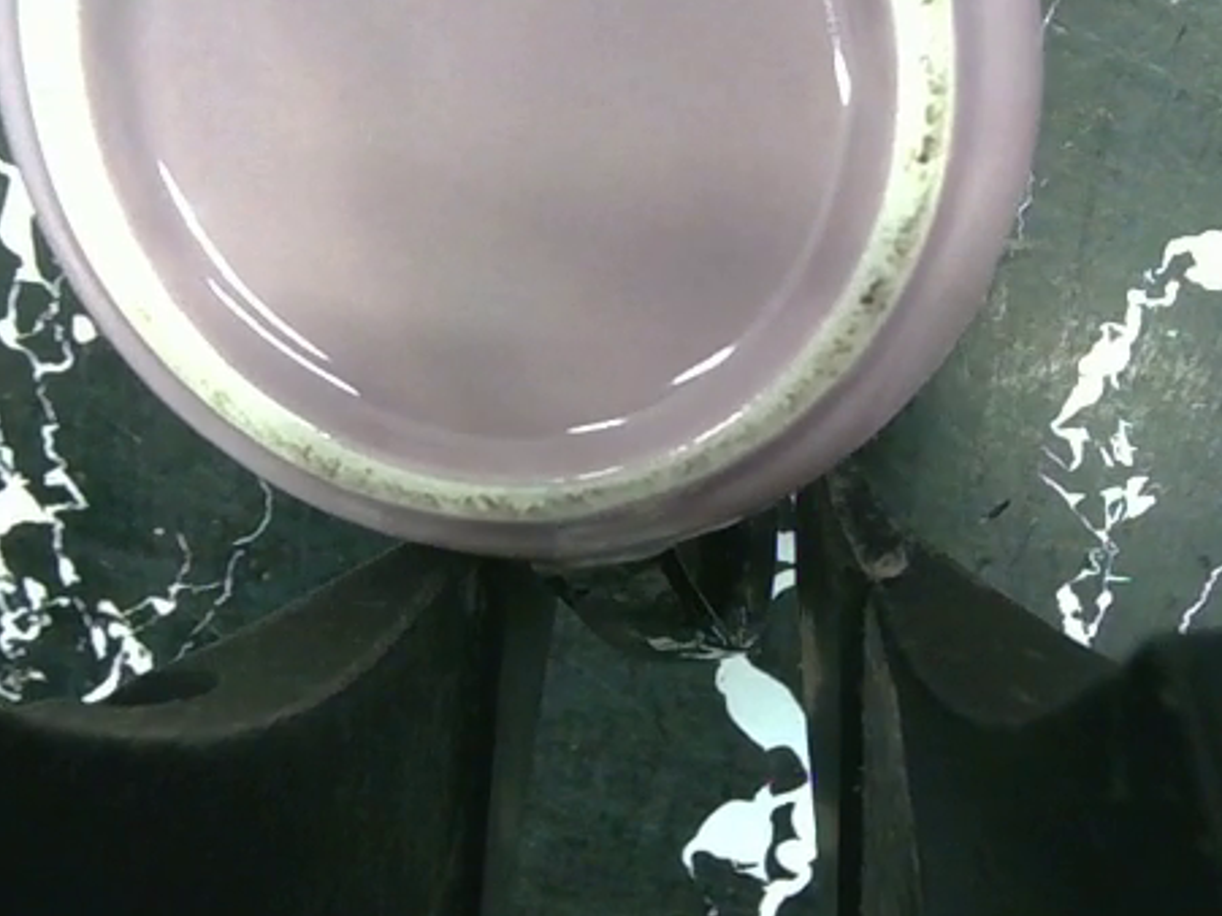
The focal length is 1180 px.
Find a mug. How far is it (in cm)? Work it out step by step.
Position in the image: (491, 82)
Edges: (4, 121), (1036, 121)
Apparent size = 1036 - 4 = 1032 px
True size: about 7.8 cm
Distance = focal length * true size / apparent size = 1180 * 7.8 / 1032 = 8.9 cm
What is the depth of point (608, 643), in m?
0.200
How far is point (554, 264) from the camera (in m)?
0.091
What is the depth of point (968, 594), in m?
0.094
